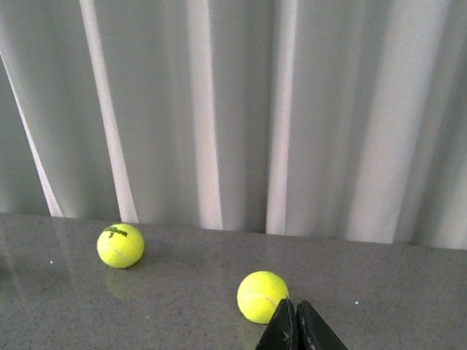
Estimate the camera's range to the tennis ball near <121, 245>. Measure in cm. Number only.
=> 54.7
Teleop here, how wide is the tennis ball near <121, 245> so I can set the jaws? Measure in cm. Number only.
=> 6.7
